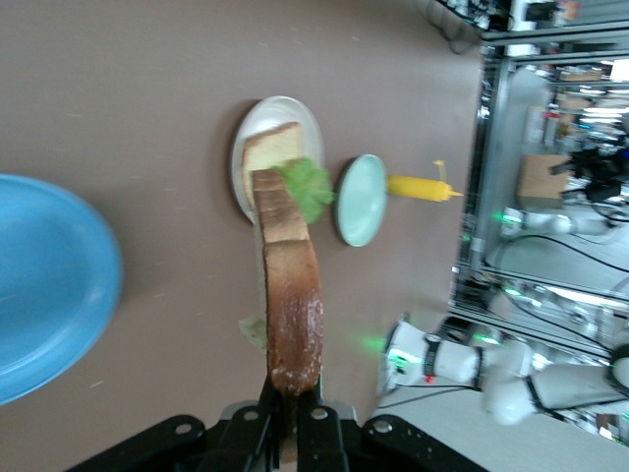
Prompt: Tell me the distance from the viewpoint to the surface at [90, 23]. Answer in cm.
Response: 35.5

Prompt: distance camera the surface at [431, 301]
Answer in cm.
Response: 155.5

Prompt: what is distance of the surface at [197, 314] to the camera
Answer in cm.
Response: 52.9

